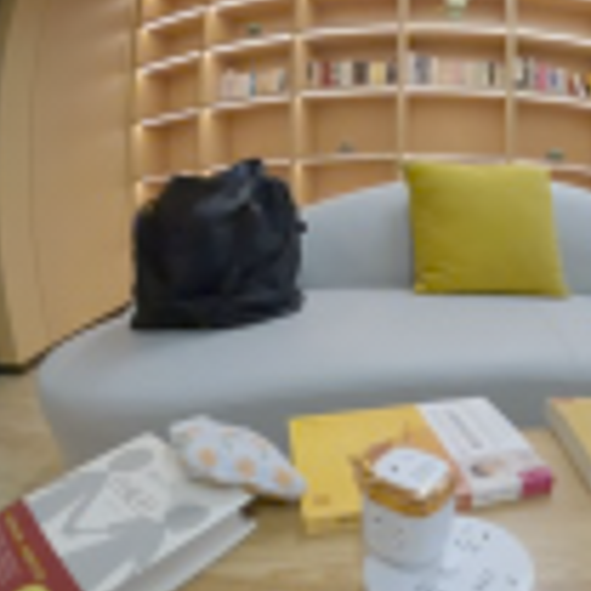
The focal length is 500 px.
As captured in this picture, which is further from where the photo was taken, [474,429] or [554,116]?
[554,116]

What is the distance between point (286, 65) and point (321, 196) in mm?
831

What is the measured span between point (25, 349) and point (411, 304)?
1846mm

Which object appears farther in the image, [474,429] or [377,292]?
[377,292]

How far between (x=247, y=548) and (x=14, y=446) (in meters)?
1.455

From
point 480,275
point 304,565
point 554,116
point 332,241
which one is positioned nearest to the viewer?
point 304,565

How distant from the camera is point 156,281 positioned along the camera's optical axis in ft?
3.223

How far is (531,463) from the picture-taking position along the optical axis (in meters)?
0.343

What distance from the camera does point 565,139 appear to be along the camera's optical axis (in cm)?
236.1

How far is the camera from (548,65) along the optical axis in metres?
2.300

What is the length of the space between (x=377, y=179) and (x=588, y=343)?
2.004 m

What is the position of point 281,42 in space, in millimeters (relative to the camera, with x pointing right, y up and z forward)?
(-162, 1415, 2494)

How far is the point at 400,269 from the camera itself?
1281 mm

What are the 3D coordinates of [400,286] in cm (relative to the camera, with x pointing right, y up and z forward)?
(26.9, 2.6, 127.7)

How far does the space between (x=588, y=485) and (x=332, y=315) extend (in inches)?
28.98

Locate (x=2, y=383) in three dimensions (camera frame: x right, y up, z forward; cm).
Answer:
(-138.8, -29.2, 198.2)

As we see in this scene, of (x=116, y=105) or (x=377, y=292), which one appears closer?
(x=377, y=292)

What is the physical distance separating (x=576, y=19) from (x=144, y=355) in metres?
2.767

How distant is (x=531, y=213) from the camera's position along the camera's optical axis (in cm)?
115.6

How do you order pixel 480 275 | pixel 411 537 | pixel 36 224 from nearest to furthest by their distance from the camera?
pixel 411 537, pixel 480 275, pixel 36 224

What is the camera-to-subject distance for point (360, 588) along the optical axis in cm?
26.4

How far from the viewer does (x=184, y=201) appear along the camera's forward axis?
2.969ft

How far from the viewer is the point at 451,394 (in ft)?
2.455
